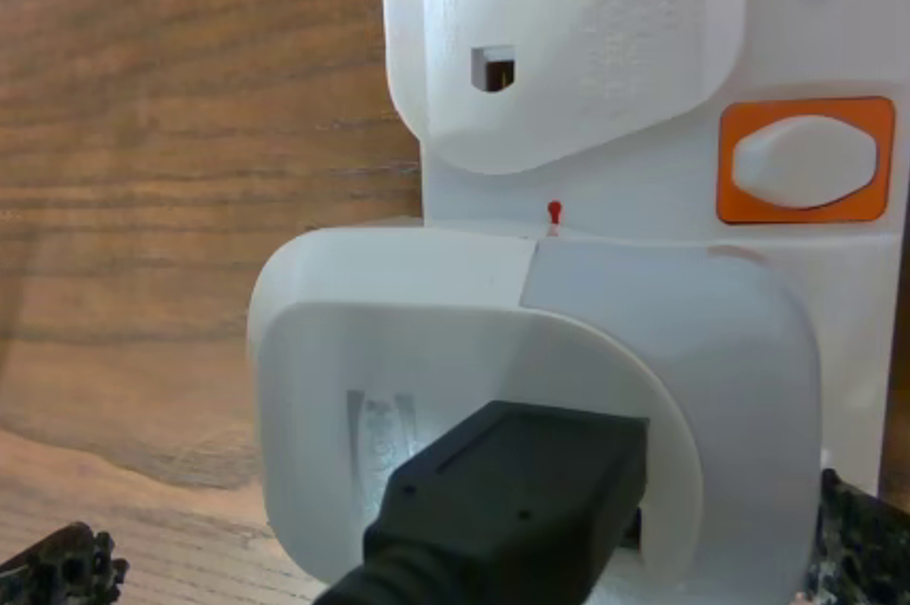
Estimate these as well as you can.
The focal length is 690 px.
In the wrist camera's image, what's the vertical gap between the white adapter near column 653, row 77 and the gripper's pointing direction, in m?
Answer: 0.062 m up.
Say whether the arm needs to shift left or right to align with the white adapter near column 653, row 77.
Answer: Right.
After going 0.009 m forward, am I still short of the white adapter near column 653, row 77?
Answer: Yes.
